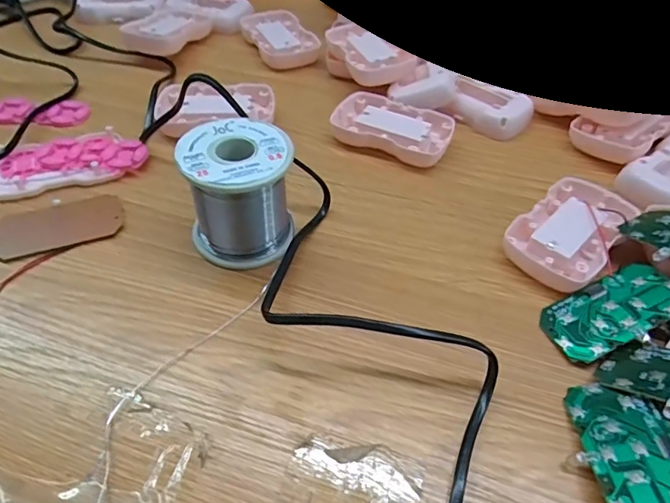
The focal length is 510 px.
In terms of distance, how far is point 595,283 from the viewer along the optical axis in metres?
0.288

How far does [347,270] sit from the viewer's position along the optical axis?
304mm

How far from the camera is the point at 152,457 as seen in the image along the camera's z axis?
0.736 feet

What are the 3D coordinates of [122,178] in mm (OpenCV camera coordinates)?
(-149, -51, 353)

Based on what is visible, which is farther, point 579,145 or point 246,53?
point 246,53

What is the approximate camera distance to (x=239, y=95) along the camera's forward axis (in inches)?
16.01

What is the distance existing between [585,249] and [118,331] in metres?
0.275

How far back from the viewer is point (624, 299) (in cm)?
27.8

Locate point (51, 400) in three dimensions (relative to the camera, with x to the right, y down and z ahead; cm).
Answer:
(-13.6, 7.1, 24.2)

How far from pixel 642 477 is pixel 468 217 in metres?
0.176

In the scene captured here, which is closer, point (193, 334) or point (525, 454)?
point (525, 454)

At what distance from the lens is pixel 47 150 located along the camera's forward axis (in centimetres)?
36.1

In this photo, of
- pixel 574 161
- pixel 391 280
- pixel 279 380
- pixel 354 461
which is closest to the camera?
pixel 354 461

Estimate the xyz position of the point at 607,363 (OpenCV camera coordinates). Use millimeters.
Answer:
(138, 57, 259)

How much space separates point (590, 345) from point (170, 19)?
0.462 metres

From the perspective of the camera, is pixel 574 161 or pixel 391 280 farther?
pixel 574 161

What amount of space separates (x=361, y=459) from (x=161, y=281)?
0.490 feet

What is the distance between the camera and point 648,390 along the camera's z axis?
0.775 ft

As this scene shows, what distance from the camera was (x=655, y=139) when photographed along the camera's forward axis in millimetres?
371

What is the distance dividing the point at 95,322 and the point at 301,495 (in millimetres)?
145

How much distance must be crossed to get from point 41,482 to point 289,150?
19.4 centimetres

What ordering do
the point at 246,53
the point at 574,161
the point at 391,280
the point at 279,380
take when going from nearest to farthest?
the point at 279,380 → the point at 391,280 → the point at 574,161 → the point at 246,53

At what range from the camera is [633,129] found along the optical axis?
0.374 m
